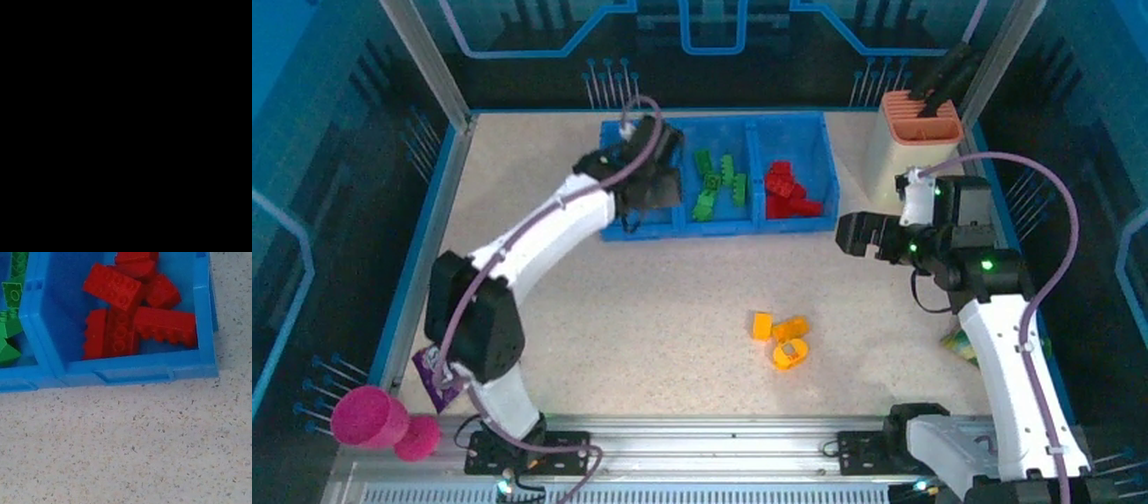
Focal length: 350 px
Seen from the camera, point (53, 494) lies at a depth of 35.2 centimeters.
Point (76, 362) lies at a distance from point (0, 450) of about 15.4 centimeters.
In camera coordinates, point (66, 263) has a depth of 35.2 centimeters.
